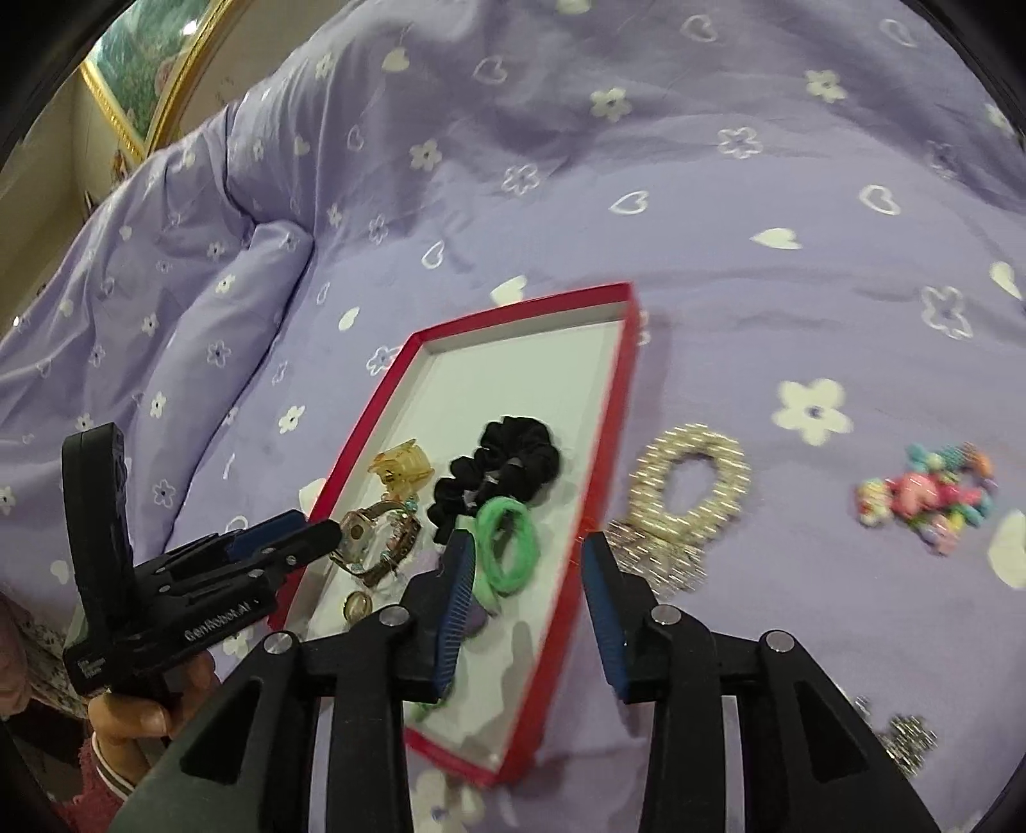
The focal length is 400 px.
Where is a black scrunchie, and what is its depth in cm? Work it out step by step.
Location: (514, 461)
Edges: (435, 498), (551, 441)
Apparent size = √((551 − 435)² + (498 − 441)²) = 129 px
True size ≈ 7.4 cm
Distance from the camera = focal length × true size ÷ apparent size = 400 × 7.4 ÷ 129 = 22.9 cm
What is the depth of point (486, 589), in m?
0.180
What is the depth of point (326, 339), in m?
0.474
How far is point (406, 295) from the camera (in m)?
0.428
